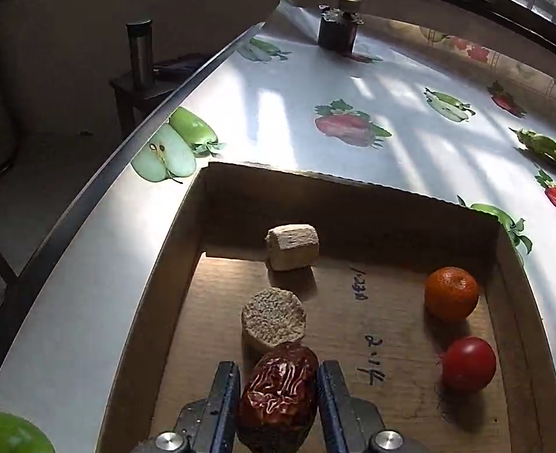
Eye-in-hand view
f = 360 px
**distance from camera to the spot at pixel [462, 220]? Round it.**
0.22 m.

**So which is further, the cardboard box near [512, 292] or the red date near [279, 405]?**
The cardboard box.

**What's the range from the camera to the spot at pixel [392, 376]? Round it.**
0.17 m.

